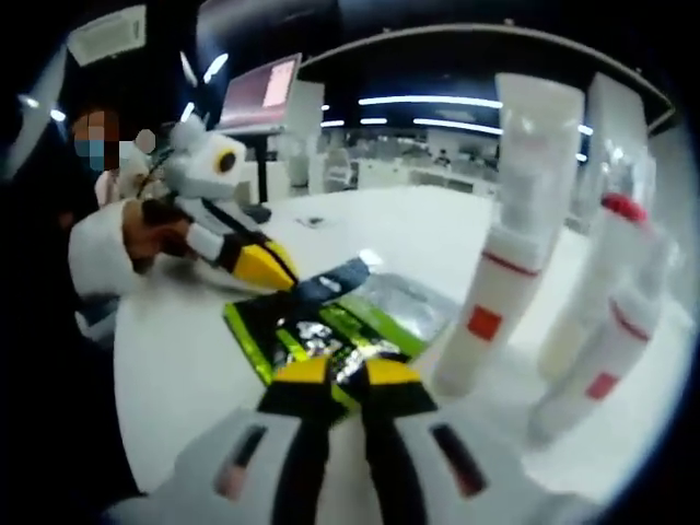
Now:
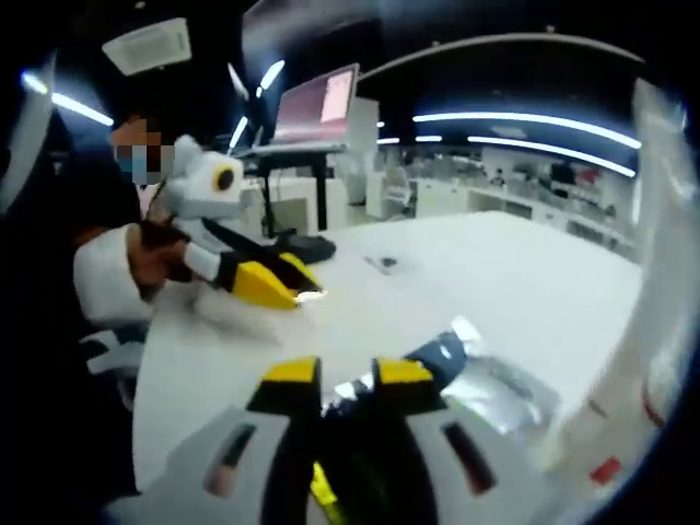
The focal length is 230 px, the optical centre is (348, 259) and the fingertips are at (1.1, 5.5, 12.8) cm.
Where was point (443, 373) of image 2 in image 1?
[349, 283]
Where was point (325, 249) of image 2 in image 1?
[262, 215]
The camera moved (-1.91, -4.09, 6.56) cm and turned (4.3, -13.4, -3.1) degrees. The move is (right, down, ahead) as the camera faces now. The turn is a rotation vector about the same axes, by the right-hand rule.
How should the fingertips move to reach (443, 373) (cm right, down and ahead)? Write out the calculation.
In image 1: (349, 283)
Lens distortion: too large to triangulate
Depth ~ 13.6 cm
Right of the camera ~ 6.7 cm
Down from the camera ~ 8.0 cm
From the fingertips = (right, down, depth) - fingertips = (6.7, 8.0, 13.6) - (1.1, 5.5, 12.8) = (5.6, 2.5, 0.8) cm
Is that point where the fingertips would close? no
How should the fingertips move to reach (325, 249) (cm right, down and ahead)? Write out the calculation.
In image 1: (262, 215)
Lens distortion: too large to triangulate
Depth ~ 32.4 cm
Right of the camera = (x - centre x) * depth / focal length = (325 - 348) * 32.4 / 230 = -3.2 cm
Down from the camera = (y - centre y) * depth / focal length = (249 - 259) * 32.4 / 230 = -1.4 cm
From the fingertips = (right, down, depth) - fingertips = (-3.2, -1.4, 32.4) - (1.1, 5.5, 12.8) = (-4.3, -6.9, 19.6) cm
Is that point where the fingertips would close? no
